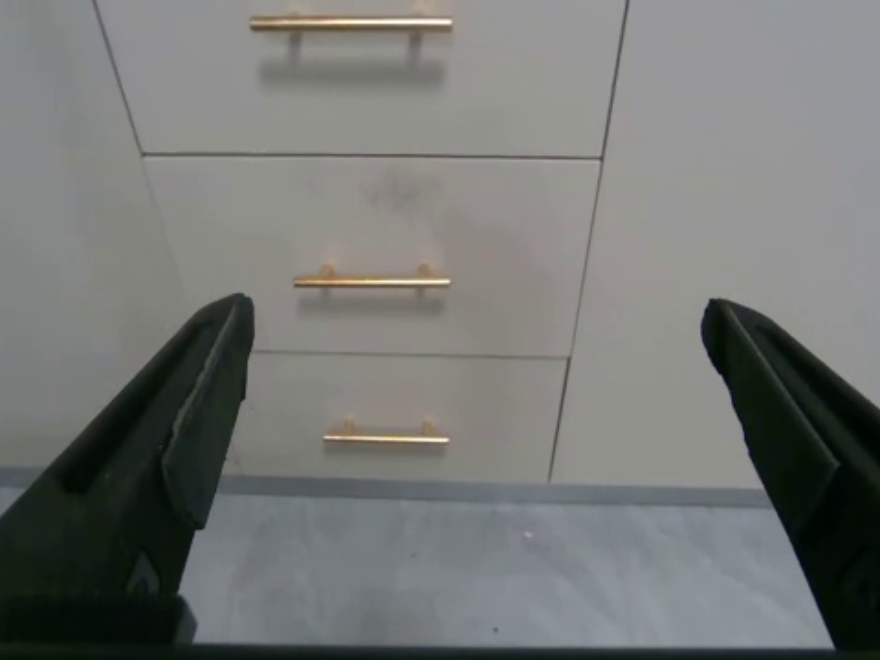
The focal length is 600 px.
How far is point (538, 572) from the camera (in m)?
0.82
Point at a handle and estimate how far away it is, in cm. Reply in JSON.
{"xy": [325, 281], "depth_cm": 58.2}
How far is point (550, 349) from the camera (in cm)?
64.4
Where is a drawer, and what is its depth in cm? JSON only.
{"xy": [497, 88], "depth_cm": 48.6}
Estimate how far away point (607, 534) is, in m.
0.86
